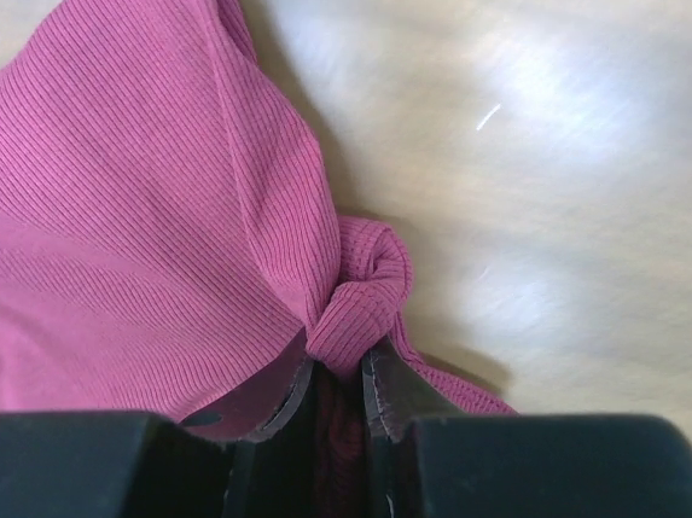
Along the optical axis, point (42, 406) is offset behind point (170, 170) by 3.7 centimetres.
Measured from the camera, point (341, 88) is 13.5 centimetres away.
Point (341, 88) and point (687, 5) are 9.1 centimetres apart.
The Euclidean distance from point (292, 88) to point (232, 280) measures 6.0 centimetres.
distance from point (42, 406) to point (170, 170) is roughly 10.7 centimetres
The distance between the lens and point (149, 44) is 13.0 centimetres.
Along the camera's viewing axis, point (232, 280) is 14.9 centimetres out.
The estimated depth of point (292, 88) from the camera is 13.7 centimetres.
